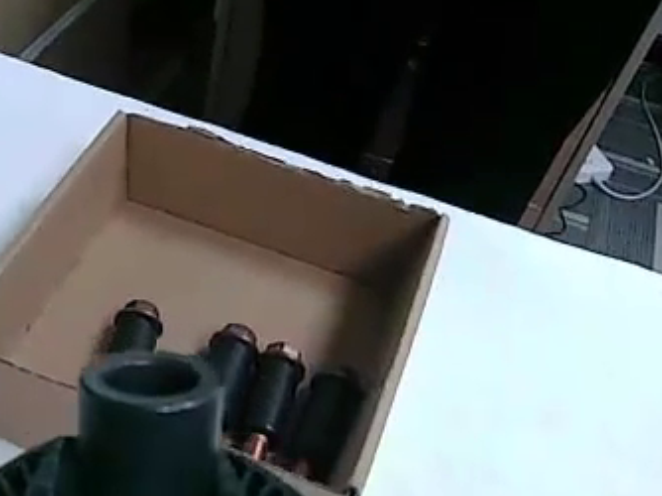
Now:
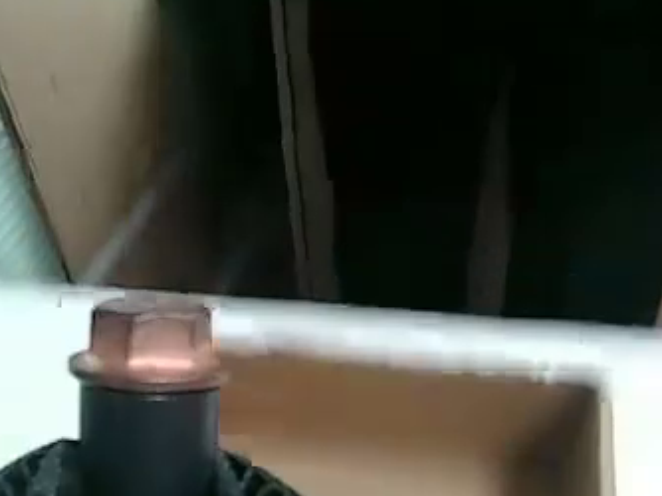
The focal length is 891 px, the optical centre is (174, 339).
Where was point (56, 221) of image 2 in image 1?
out of view
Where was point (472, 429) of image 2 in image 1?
[335, 240]
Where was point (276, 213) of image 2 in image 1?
[191, 61]
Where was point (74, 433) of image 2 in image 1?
out of view
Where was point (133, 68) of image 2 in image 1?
out of view
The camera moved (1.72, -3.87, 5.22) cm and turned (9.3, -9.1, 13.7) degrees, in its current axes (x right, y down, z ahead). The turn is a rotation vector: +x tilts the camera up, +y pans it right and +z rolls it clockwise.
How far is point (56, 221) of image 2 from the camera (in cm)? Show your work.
Same point in image 1: out of view, so can't triangulate
Depth ≈ 116.0 cm
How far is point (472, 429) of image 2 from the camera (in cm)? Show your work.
Same point in image 1: (335, 240)
Lens distortion: small
With the camera's turn undone = (335, 240) rotated by (-9.3, 9.1, -13.7) degrees = (472, 329)
Parallax in y = 329 - 429 = -100 px
Pixels from centre = 329 - 339 = -10 px
Depth = (focal length * move down - pixels from centre * move ahead) / parallax = (891 * (-3.87) - (-10) * 5.22) / (-100) = (-3448.17 - (-52.2)) / (-100) = -3395.97 / (-100) = 34.0 cm
